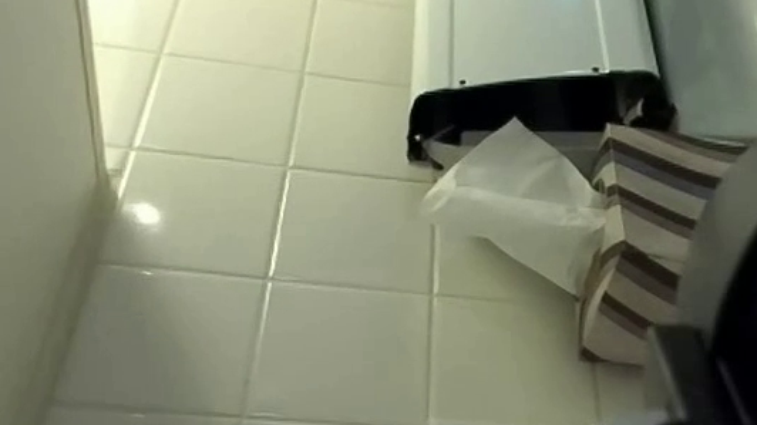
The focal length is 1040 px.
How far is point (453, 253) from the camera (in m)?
0.73
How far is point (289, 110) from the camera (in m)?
0.81
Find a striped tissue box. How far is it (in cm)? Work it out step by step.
Position in the image: (659, 171)
Opposite edges: (584, 355), (676, 135)
Apparent size = √((676 - 584)² + (355 - 135)²) = 238 px
True size ≈ 15.4 cm
Depth = focal length · true size / apparent size = 1040 · 15.4 / 238 = 67.3 cm
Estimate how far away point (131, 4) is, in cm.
86.6
